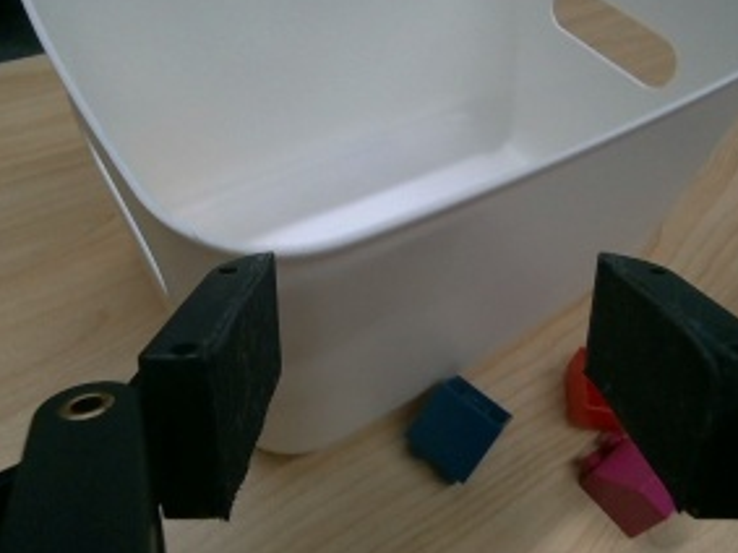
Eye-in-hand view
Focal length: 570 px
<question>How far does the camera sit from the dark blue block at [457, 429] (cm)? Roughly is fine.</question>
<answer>23 centimetres or so.</answer>
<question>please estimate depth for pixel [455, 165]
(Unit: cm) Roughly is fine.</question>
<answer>36 centimetres from the camera.</answer>
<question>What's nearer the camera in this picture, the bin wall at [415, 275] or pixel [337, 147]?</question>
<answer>the bin wall at [415, 275]</answer>
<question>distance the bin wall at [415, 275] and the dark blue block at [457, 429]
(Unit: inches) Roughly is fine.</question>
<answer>Just about 4 inches.</answer>
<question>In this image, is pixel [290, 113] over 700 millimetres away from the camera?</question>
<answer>no</answer>
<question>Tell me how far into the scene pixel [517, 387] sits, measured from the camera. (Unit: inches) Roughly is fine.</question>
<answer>Depth: 11 inches.</answer>
